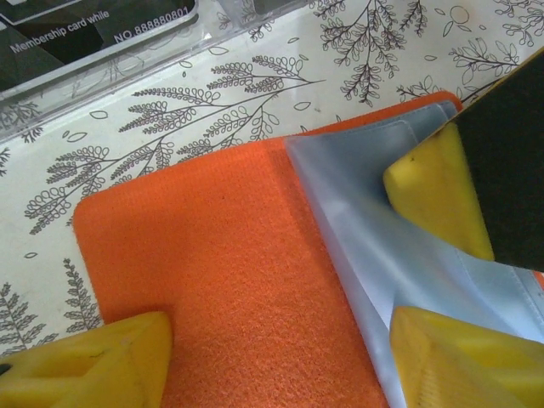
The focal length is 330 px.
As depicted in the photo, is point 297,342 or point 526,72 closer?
point 526,72

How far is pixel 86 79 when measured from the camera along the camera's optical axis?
4.37 inches

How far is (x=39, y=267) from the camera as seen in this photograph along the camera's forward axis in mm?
99

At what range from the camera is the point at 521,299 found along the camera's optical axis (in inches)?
4.50

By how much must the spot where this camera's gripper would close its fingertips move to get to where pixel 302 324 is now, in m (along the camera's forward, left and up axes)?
(0.007, -0.007, -0.002)

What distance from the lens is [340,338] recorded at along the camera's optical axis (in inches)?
4.03

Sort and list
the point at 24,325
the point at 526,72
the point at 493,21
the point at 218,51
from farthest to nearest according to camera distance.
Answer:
the point at 493,21 > the point at 218,51 > the point at 24,325 > the point at 526,72

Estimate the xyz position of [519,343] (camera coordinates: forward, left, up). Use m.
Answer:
(0.068, -0.051, -0.029)

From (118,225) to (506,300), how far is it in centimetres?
13.1

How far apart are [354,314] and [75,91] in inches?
4.59

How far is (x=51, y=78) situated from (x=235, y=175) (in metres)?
0.07

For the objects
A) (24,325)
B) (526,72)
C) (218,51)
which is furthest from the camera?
(218,51)

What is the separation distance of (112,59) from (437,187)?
0.11 meters

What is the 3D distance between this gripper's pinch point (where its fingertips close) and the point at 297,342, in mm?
11

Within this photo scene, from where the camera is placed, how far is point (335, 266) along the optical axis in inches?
4.13

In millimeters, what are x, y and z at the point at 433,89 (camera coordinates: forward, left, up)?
(134, -65, 47)

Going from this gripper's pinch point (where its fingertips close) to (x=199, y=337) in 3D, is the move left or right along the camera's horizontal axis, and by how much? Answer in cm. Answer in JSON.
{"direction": "left", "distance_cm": 2.4}

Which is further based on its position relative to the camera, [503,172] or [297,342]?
[297,342]

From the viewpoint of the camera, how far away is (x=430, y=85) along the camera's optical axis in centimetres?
13.4

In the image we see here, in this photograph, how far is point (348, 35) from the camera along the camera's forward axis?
0.13m

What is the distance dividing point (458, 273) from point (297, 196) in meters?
0.06

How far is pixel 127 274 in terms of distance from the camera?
0.10m

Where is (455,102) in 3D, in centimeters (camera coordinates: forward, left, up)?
(13.1, -7.2, 4.1)

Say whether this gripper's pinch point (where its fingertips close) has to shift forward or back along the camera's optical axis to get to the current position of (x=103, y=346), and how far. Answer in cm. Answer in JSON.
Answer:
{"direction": "back", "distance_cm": 2.2}

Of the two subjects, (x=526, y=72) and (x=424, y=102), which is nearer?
(x=526, y=72)

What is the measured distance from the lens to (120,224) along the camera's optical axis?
101 millimetres

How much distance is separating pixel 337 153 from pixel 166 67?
6.8 cm
